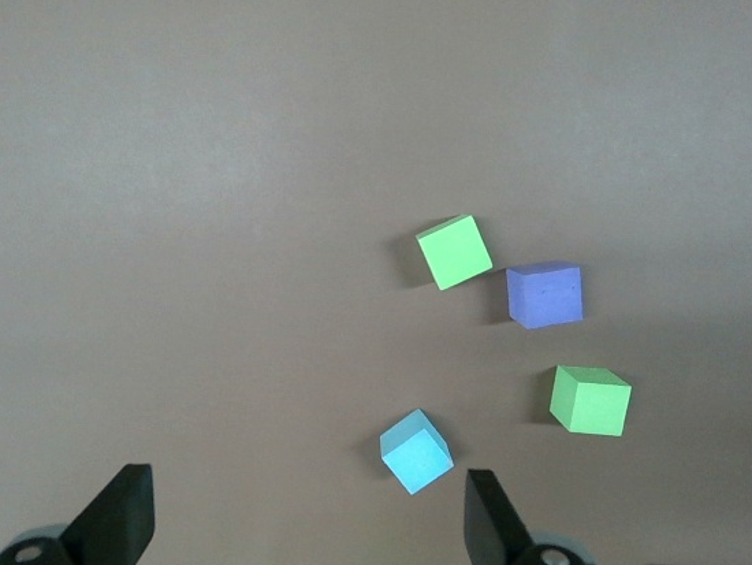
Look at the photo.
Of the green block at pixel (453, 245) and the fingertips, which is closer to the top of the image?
the green block at pixel (453, 245)
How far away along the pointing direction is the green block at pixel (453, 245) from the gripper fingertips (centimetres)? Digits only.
40.3
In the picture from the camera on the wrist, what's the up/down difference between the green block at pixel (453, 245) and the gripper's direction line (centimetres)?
up: 8.0
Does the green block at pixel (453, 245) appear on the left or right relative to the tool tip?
right
